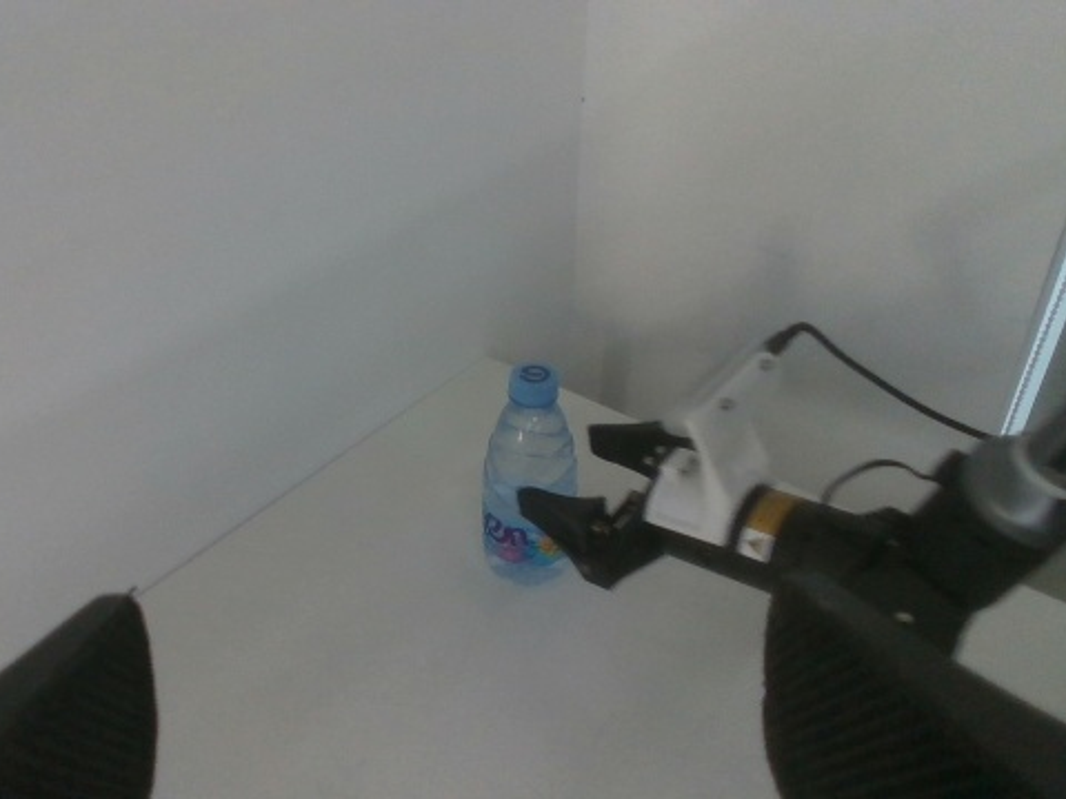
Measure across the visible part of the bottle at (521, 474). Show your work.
Real size: about 6.2 cm
Edge pixels: (483, 474), (576, 474)
Apparent size = 576 - 483 = 93 px
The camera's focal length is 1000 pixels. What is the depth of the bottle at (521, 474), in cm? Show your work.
Distance from the camera = focal length * real size / apparent size = 1000 * 6.2 / 93 = 66.7 cm
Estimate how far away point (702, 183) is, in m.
0.860
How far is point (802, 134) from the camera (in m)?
0.784
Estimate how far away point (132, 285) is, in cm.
64.0
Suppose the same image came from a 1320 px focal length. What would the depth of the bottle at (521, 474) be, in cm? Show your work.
Distance from the camera = focal length * real size / apparent size = 1320 * 6.2 / 93 = 88.0 cm
